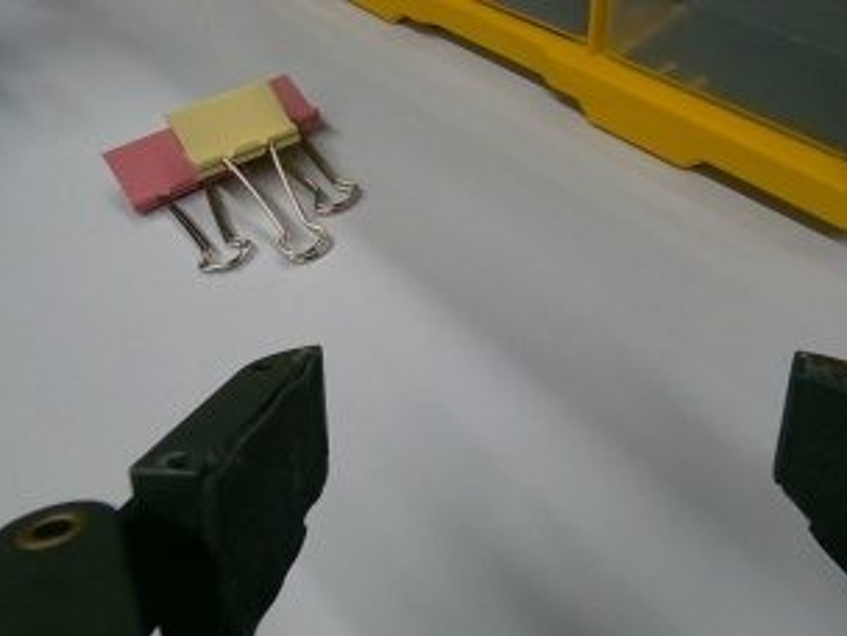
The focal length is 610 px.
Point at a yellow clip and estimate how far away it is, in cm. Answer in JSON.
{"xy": [229, 126], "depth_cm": 23.4}
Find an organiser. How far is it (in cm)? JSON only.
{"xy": [820, 96], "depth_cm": 20.6}
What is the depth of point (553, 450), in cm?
17.4
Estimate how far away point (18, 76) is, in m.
0.324
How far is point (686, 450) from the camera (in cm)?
17.1
